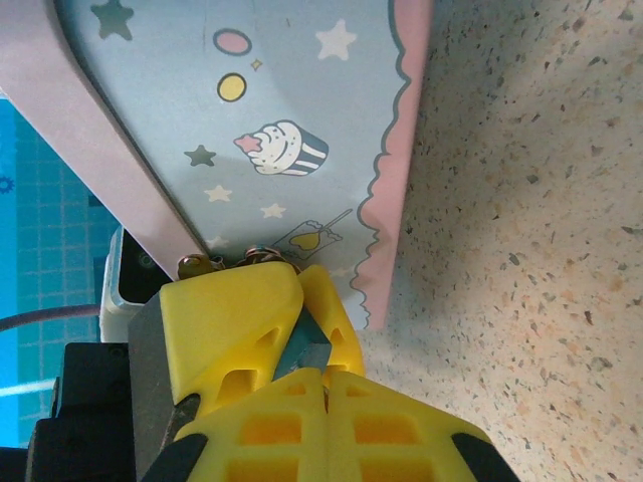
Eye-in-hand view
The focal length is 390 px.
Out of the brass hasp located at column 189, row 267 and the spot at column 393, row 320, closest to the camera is the brass hasp located at column 189, row 267.
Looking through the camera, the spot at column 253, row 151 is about 8.3 cm away.
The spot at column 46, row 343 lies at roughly 61.3 cm from the camera.
